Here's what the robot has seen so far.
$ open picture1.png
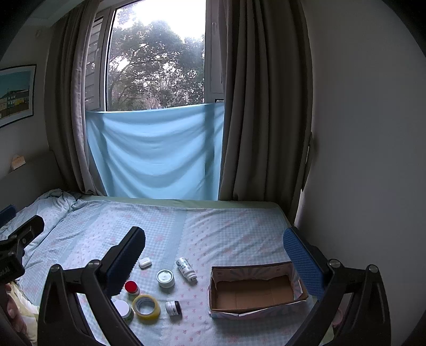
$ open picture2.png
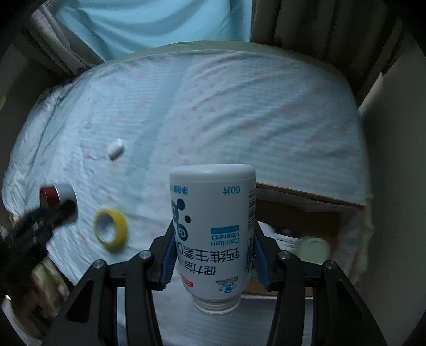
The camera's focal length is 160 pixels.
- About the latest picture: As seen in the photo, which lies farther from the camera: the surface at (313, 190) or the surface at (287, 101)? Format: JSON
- {"result": "surface at (287, 101)"}
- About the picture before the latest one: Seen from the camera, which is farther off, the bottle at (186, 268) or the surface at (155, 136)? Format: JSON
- {"result": "surface at (155, 136)"}
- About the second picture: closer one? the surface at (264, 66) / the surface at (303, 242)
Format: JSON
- {"result": "surface at (303, 242)"}
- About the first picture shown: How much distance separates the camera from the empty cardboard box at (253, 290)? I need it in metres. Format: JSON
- {"result_m": 0.491}
